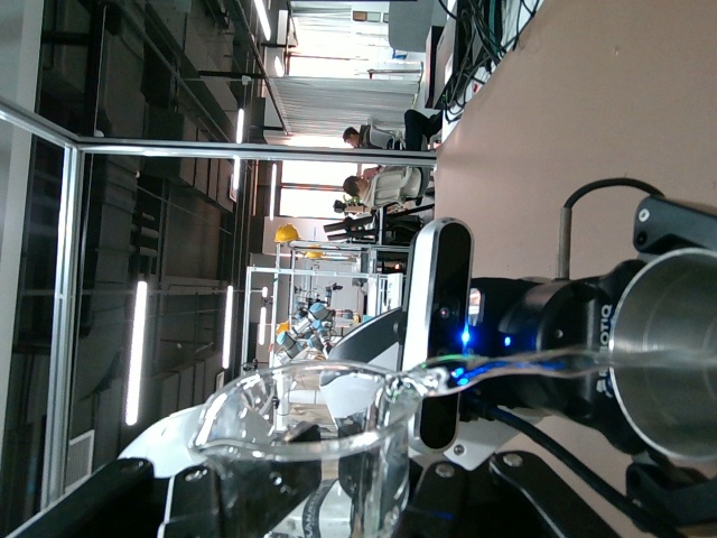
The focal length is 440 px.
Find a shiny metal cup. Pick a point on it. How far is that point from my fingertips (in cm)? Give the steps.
Where the fingertips would meet: at (332, 428), depth: about 16.4 cm
Shiny metal cup: at (666, 311), depth: about 16.1 cm
Ahead = object depth - fingertip depth = 16.1 - 16.4 = -0.3 cm
Right of the fingertips: about 12.5 cm
Down from the fingertips: about -4.5 cm
Total distance = sqrt(ahead^2 + right^2 + down^2) = sqrt((-0.3)^2 + 12.5^2 + (-4.5)^2) = 13.3 cm
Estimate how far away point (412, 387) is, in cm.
13.9
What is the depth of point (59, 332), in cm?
131.3
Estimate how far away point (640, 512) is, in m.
0.158
